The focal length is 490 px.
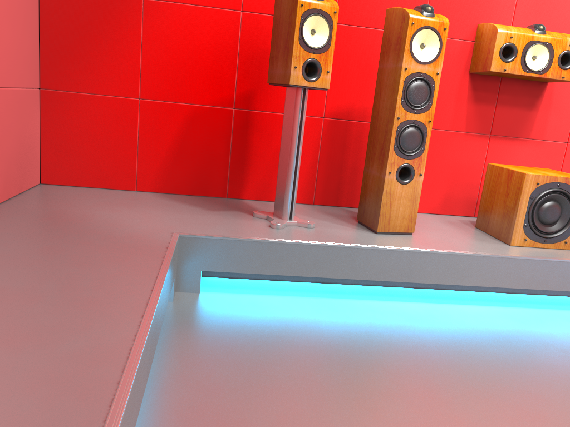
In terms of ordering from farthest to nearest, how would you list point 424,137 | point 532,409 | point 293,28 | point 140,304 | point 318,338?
point 424,137 > point 293,28 > point 318,338 > point 532,409 > point 140,304

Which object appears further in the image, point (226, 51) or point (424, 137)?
point (226, 51)

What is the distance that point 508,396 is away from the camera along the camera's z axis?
5.06ft

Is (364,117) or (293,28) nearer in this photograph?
(293,28)

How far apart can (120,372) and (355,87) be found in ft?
7.00

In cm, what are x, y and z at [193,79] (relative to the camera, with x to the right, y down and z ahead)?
(-49, -71, 262)

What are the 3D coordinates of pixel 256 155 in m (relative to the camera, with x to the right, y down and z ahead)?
(-0.16, -0.32, 2.76)

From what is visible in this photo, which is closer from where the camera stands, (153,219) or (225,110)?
(153,219)

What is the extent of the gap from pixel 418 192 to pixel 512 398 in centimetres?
107

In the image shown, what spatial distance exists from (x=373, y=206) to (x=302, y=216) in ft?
1.25

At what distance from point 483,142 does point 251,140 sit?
136cm

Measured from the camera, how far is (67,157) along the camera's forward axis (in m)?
2.64

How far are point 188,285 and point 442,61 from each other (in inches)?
58.9

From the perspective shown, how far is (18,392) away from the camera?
913 millimetres

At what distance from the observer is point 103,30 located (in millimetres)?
2514

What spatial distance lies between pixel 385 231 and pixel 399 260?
0.24 m

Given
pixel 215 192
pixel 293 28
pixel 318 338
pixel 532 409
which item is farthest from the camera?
pixel 215 192

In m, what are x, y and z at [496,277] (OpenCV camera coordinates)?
(0.96, 0.29, 2.23)

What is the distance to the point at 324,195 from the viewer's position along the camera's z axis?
2860mm

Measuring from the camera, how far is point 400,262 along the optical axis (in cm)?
215

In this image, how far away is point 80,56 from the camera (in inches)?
99.6

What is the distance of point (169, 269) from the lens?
1673 millimetres

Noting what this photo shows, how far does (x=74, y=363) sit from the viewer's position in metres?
1.02
